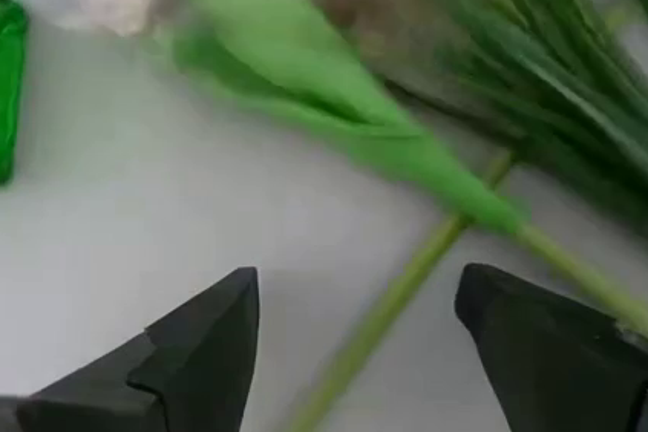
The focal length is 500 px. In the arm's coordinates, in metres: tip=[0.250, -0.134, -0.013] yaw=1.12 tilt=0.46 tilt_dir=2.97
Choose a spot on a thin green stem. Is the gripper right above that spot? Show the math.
Thin green stem: at (360, 348)
Where the gripper would land: (360, 293)
Offset right in the image ≈ -0.001 m
Offset up in the image ≈ -0.013 m
Image right, in the arm's axes = (cos(yaw), sin(yaw)) = (cos(1.12), sin(1.12)) = (0.436, 0.900)
Image up, in the arm's axes = (-sin(yaw), cos(yaw)) = (-0.900, 0.436)
Move = offset right * image right + offset up * image up = -0.001 * (0.436, 0.900) + (-0.013) * (-0.900, 0.436) = (0.011, -0.007) m
Target = tip + move = (0.250, -0.134) + (0.011, -0.007) = (0.261, -0.141) m
Distance to move = sqrt(0.011^2 + (-0.007)^2) = 0.013 m
Lined up (within 0.02 m)? 0.013 < 0.02, so yes
